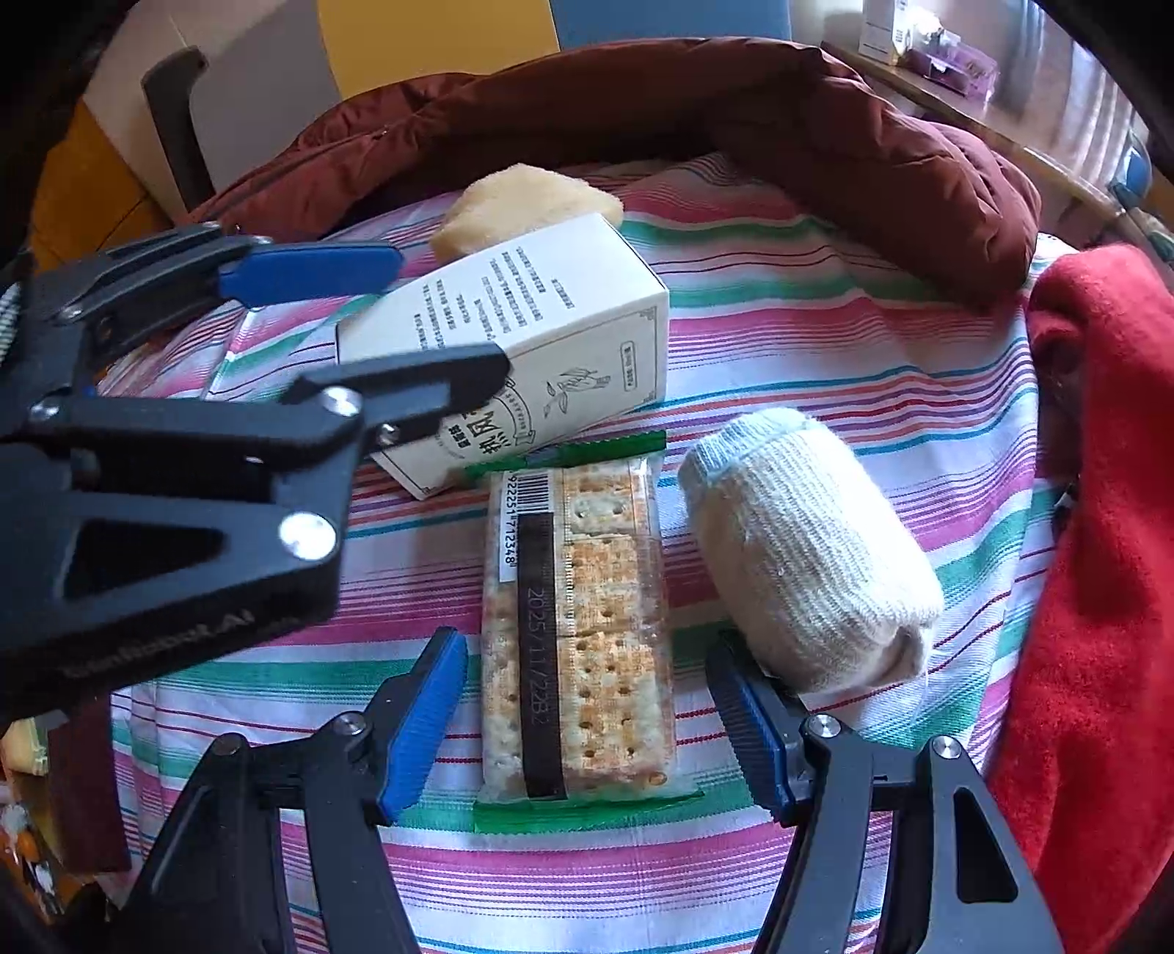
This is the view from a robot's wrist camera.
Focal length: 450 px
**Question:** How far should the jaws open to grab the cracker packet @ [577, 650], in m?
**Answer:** 0.049 meters

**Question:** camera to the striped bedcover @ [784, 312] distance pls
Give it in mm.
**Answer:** 161 millimeters

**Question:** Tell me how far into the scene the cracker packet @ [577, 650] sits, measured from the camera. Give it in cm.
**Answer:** 10.9 centimeters

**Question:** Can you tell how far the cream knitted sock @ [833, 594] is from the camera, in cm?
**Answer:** 8.3 centimeters

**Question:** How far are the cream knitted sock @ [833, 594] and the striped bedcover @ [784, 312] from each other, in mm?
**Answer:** 131 millimeters

